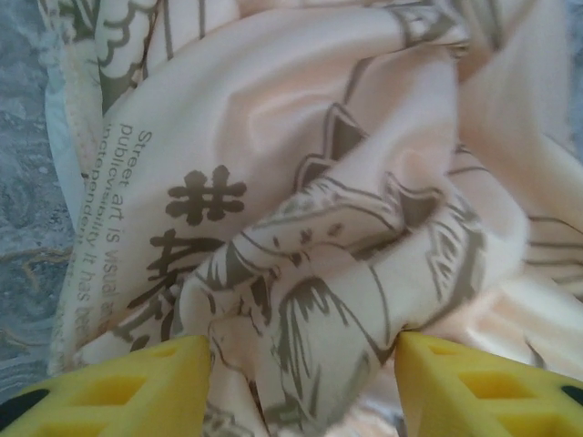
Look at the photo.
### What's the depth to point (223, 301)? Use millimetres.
about 103 millimeters

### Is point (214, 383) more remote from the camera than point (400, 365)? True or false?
true

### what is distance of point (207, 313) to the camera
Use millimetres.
about 103 millimeters

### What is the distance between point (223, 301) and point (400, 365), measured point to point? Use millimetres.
about 50 millimeters

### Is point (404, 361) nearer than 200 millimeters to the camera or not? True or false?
true

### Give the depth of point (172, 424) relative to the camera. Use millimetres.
about 69 millimeters

